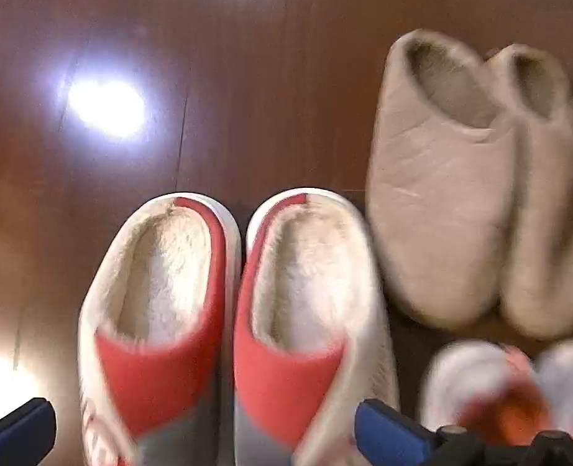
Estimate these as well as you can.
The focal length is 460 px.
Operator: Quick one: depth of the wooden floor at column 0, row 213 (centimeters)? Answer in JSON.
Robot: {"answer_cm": 41.3}
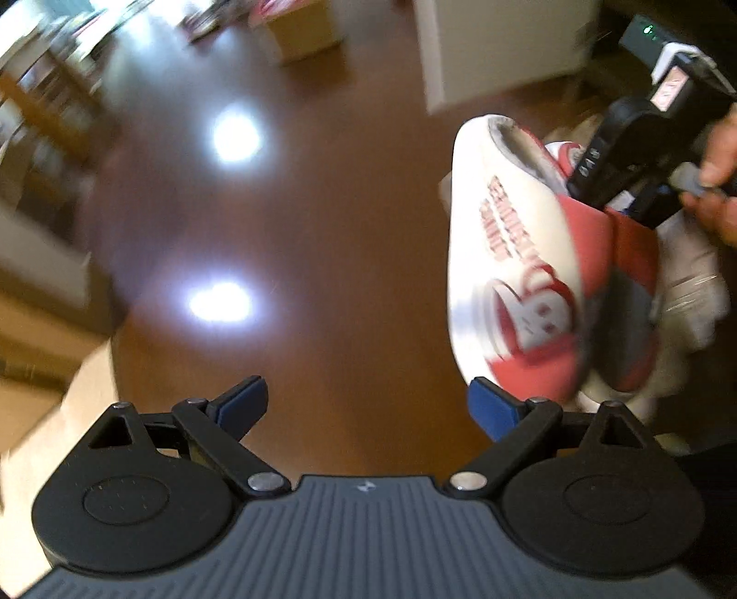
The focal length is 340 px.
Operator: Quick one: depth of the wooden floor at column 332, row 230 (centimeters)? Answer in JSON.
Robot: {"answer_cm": 61.5}
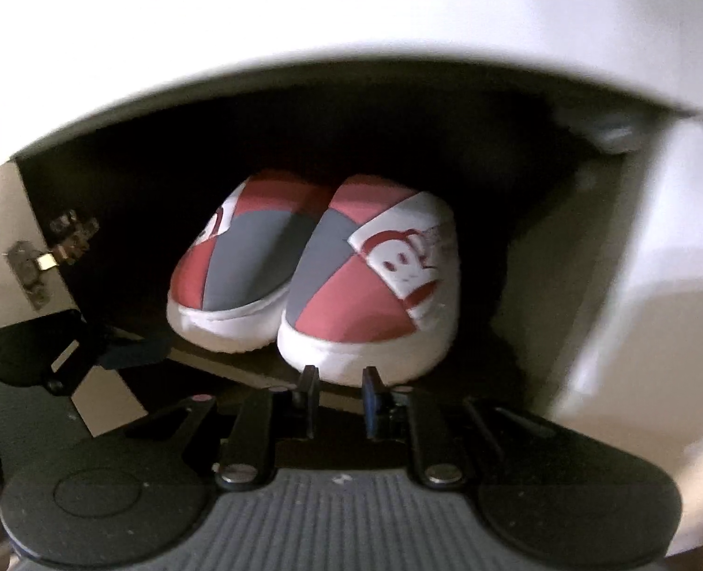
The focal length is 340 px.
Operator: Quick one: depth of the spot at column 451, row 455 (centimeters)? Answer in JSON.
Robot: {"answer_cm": 6.2}
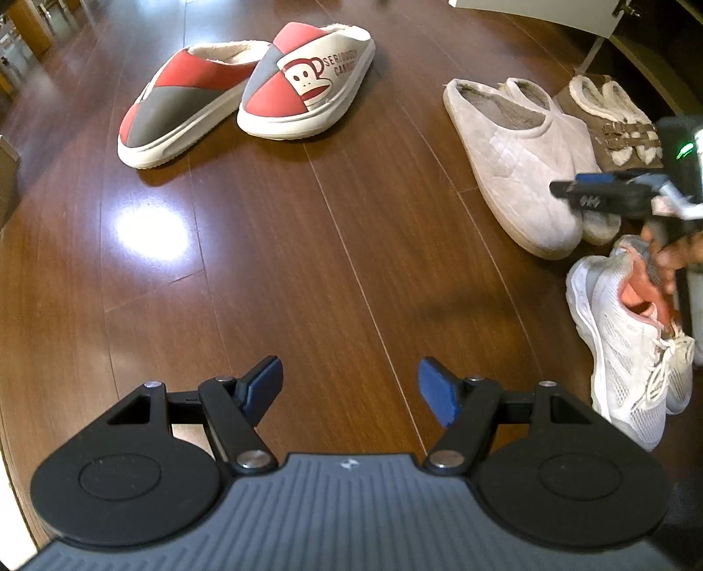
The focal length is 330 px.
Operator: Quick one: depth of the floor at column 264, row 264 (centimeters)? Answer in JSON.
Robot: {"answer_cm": 31.8}
